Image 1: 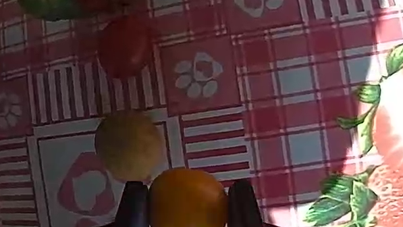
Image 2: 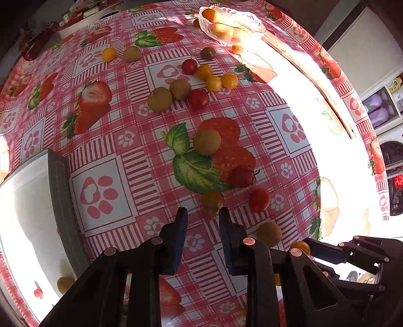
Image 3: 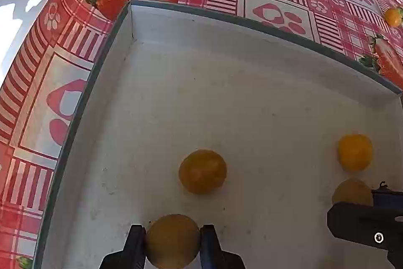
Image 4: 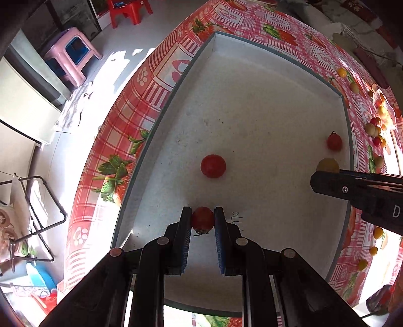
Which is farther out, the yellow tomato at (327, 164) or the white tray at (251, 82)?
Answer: The more distant is the white tray.
